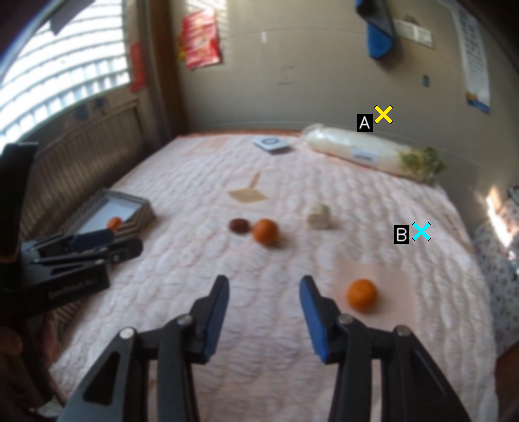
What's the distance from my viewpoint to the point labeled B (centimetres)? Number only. 23.3
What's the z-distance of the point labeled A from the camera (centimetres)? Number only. 56.1
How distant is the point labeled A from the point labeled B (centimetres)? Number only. 59.6
